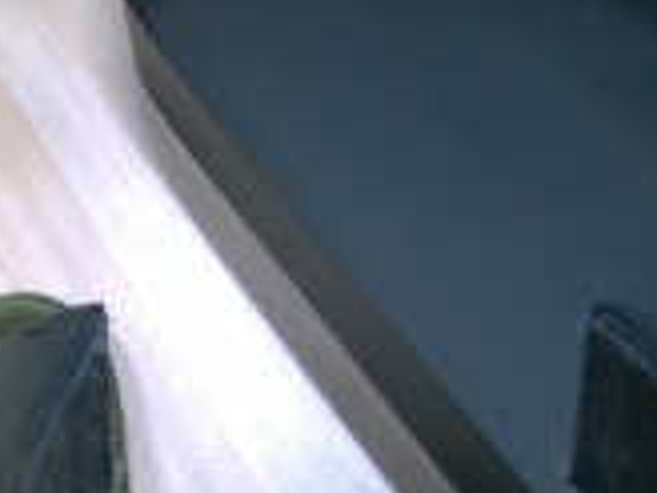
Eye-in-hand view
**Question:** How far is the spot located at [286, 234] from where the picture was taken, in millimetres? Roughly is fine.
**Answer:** 165 mm

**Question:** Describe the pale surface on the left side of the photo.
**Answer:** It is a light, brightly lit surface with faint streaks like wood grain.

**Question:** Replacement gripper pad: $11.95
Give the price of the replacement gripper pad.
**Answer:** $11.95

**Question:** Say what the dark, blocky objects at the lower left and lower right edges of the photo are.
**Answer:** They appear to be the fingers of the gripper.

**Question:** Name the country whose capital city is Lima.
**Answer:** Peru

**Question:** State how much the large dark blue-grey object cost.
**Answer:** The photo can't tell me its price.

